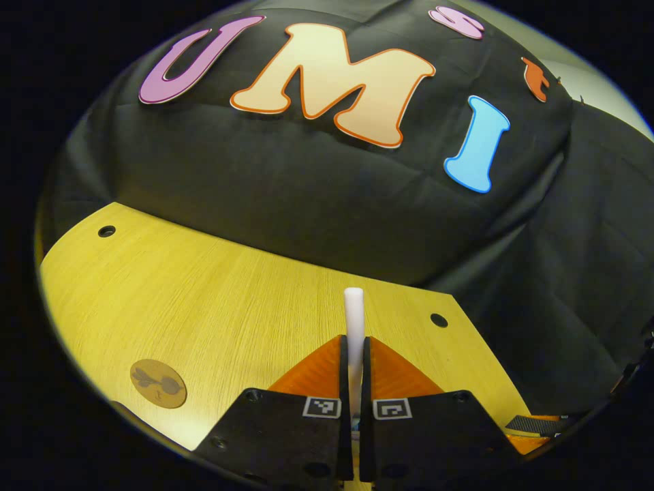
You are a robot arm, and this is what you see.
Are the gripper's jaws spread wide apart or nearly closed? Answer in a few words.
Nearly closed
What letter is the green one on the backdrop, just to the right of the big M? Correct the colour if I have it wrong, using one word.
Blue
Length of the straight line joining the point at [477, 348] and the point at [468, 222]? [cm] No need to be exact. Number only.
41
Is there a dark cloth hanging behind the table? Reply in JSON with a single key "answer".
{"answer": "yes"}
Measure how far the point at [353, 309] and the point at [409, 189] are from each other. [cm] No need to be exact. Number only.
43
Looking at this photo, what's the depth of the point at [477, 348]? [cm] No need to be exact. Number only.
42
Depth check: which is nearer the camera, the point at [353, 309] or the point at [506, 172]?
point at [353, 309]
